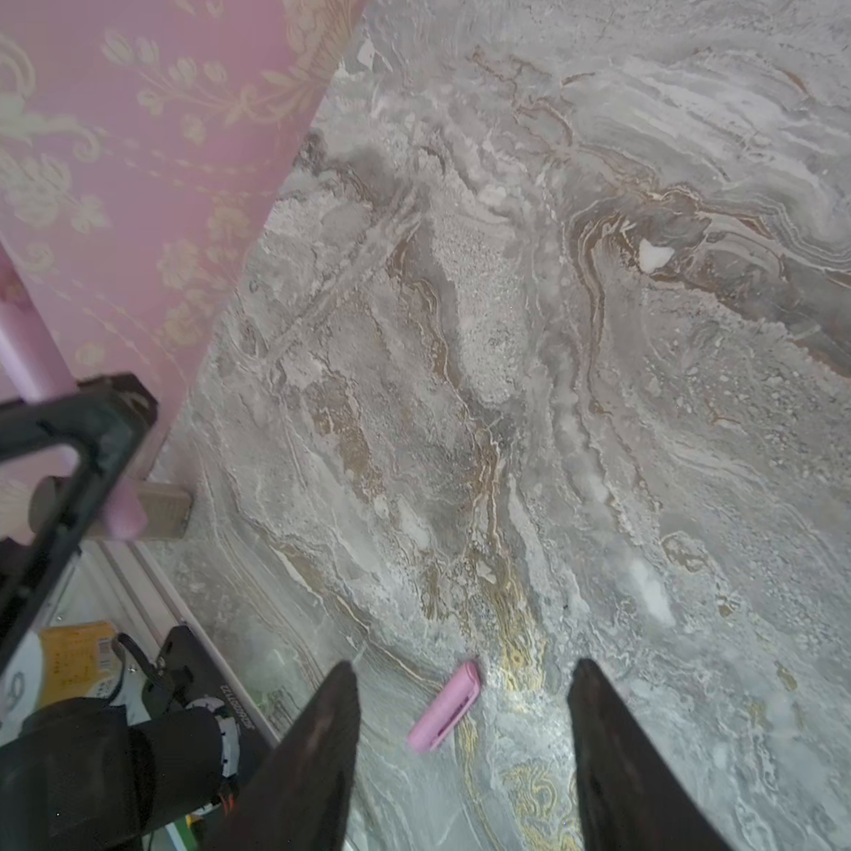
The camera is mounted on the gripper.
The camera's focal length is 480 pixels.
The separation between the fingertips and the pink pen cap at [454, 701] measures 213 mm.
